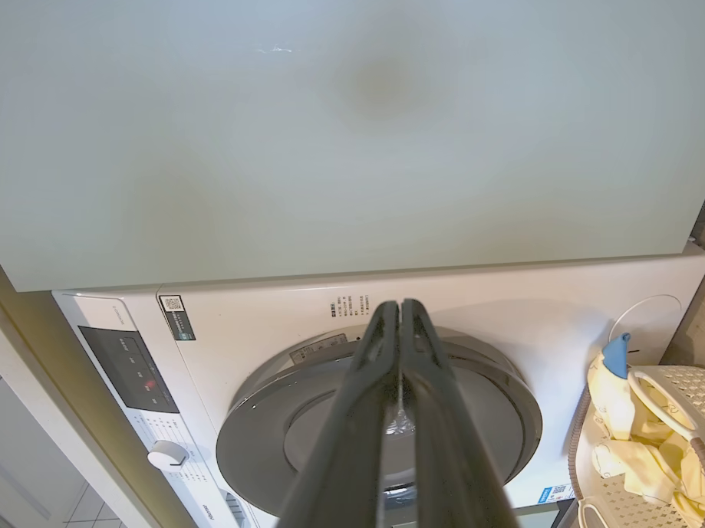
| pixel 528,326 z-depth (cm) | 46.6 |
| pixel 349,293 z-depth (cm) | 43.5 |
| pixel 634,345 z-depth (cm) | 49.0 |
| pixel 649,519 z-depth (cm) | 49.9 |
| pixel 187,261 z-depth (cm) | 41.4 |
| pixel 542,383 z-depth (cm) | 52.4 |
